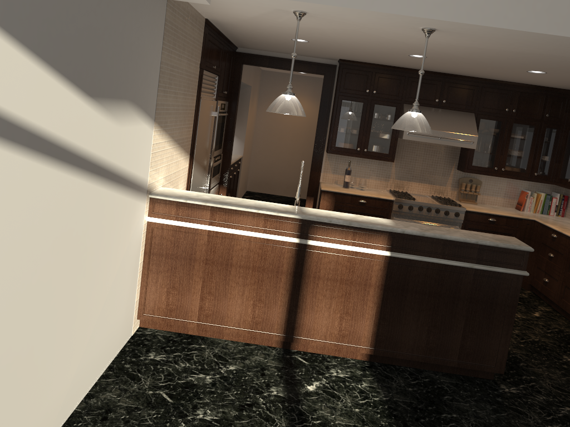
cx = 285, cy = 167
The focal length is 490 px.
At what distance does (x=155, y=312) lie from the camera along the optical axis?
149 inches

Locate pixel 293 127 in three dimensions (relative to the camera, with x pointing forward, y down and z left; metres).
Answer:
(10.39, -0.84, -0.18)

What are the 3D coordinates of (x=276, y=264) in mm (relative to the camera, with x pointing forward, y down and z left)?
(3698, 733, 61)

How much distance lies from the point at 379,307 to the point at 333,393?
0.73 metres

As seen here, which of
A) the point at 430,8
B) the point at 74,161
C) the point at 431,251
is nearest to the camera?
the point at 74,161

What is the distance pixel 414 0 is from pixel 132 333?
3.18 m

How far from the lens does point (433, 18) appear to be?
133 inches

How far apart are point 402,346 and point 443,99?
12.2 ft

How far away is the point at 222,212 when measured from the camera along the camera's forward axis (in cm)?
366

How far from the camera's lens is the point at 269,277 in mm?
3711

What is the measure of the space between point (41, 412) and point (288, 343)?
1.90m

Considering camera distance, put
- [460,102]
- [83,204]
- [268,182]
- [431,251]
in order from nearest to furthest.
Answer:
[83,204], [431,251], [460,102], [268,182]

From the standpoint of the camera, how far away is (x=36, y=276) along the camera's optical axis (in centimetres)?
215

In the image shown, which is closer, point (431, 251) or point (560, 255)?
point (431, 251)

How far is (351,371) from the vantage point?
363 centimetres

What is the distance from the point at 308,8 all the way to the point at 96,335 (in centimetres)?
261

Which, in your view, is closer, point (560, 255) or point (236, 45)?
point (560, 255)

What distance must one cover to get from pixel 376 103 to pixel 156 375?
4.44 m

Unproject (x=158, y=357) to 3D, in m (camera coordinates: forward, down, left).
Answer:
(3.46, 1.34, 0.89)

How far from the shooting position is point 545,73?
521 centimetres

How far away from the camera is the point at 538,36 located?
3.48m

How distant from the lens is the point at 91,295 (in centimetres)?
280

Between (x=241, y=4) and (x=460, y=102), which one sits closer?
(x=241, y=4)
